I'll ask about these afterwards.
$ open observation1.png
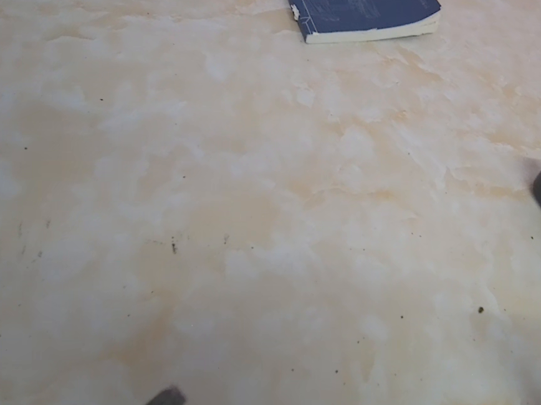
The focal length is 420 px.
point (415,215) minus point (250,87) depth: -4.2 centimetres.
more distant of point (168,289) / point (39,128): Point (39,128).
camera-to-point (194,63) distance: 31.9 centimetres.
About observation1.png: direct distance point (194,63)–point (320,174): 12.0 centimetres.
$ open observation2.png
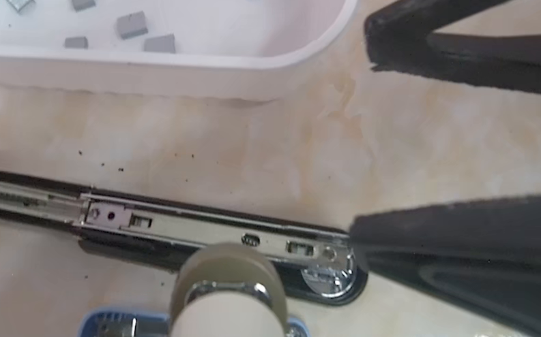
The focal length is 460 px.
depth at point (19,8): 28.0 centimetres.
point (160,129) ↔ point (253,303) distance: 19.8 centimetres.
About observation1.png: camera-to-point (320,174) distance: 28.1 centimetres.
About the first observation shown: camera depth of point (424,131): 30.7 centimetres.
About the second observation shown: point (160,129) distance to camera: 26.9 centimetres.
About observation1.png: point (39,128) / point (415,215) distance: 22.9 centimetres.
